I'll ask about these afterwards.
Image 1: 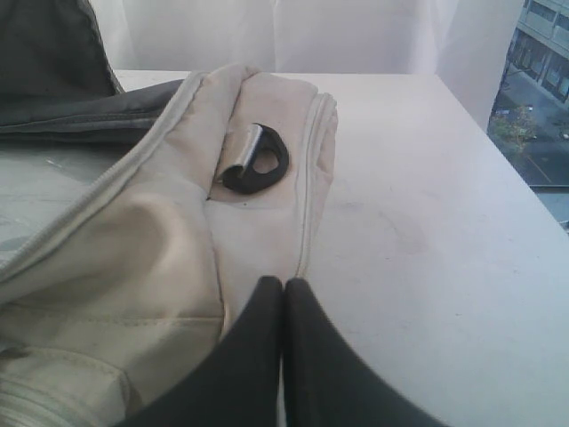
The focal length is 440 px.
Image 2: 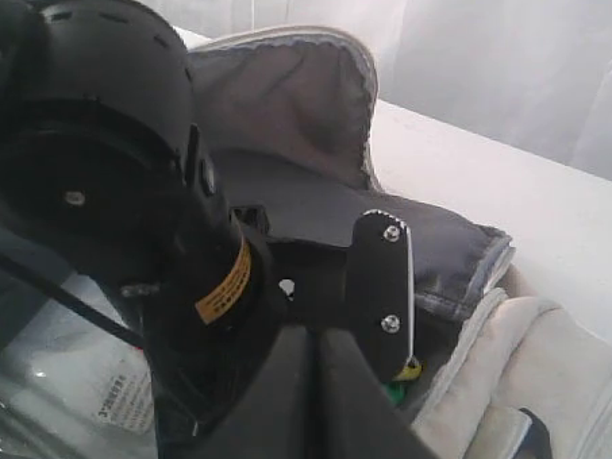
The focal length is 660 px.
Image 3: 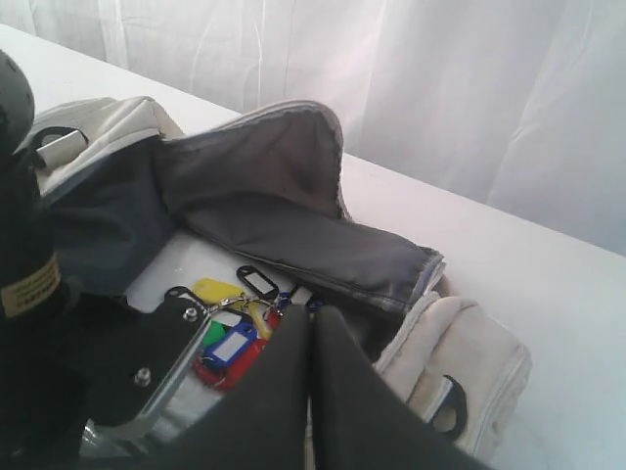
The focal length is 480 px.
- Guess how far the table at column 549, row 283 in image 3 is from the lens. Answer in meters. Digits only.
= 0.617
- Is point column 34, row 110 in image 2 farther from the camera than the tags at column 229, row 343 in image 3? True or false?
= False.
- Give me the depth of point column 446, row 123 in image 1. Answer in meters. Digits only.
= 0.553
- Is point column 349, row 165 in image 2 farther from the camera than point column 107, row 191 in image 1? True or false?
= True.
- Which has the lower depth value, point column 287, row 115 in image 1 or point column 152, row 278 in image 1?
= point column 152, row 278 in image 1
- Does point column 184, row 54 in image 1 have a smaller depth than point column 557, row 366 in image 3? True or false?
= False.
